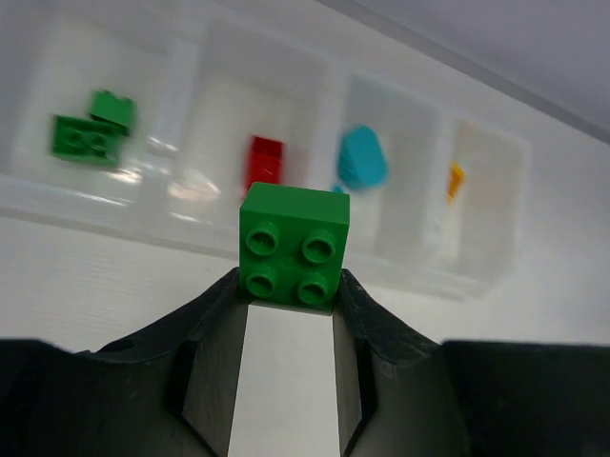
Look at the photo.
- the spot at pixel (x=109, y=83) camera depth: 12.5 in
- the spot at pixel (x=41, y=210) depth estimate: 10.7 in
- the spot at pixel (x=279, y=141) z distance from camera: 14.6 in
